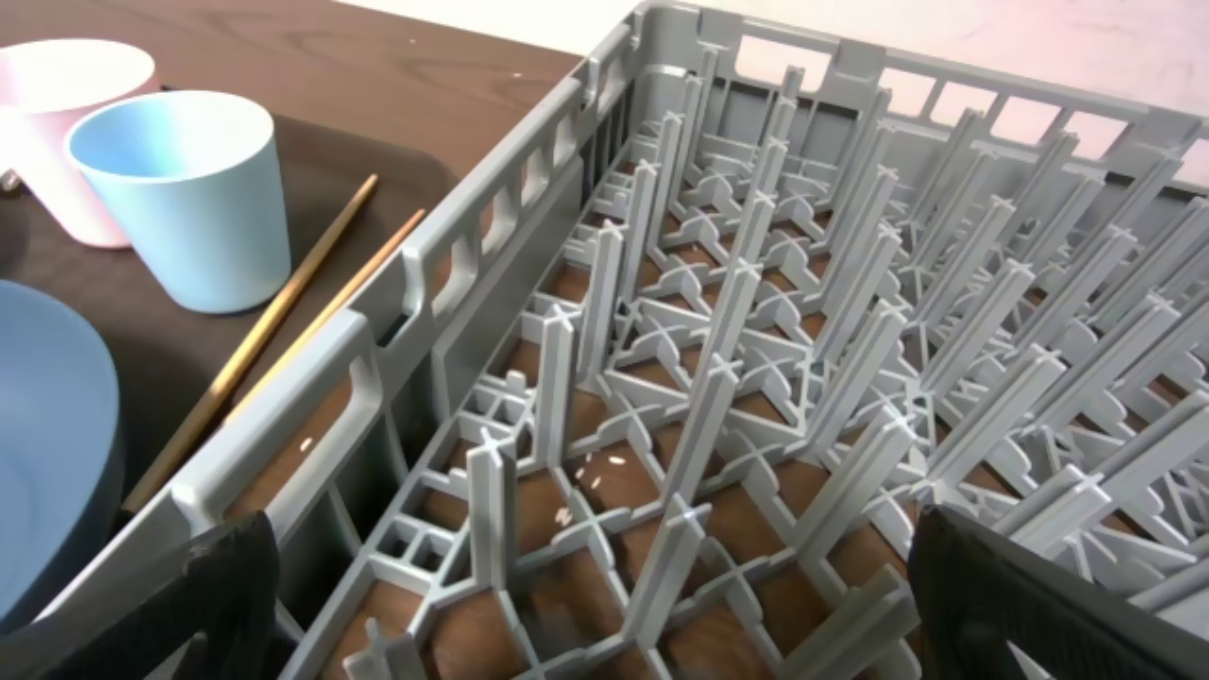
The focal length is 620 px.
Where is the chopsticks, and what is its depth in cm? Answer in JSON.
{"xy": [271, 318], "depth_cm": 28.9}
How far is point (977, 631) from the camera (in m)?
0.075
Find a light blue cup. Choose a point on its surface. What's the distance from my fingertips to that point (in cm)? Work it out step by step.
Where the fingertips would meet: pixel (596, 562), depth ≈ 9.5 cm
Light blue cup: pixel (189, 199), depth ≈ 24.1 cm
Ahead = object depth - fingertip depth = 24.1 - 9.5 = 14.6 cm
Right of the fingertips ≈ -16.2 cm
Down from the fingertips ≈ -9.0 cm
Straight-line distance = √(ahead² + right² + down²) = √(14.6² + (-16.2)² + (-9.0)²) = 23.6 cm
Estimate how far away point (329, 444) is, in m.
0.176
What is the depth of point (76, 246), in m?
0.316
